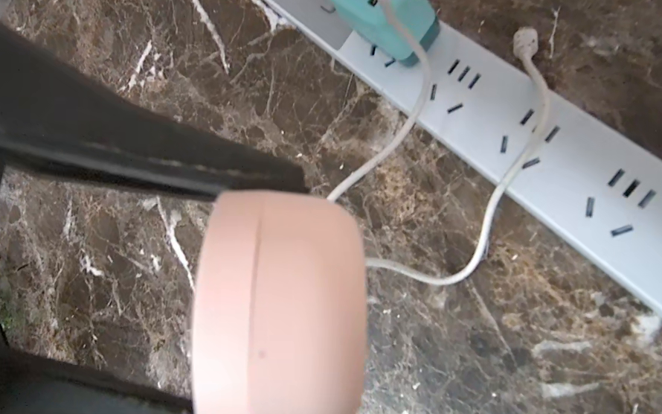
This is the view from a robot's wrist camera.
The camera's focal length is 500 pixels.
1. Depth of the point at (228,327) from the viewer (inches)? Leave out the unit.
2.7
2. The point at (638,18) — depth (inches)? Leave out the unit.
9.2
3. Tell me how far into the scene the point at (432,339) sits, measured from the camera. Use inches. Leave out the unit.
10.1
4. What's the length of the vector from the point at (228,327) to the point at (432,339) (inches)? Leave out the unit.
8.0
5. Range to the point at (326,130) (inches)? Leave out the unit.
11.9
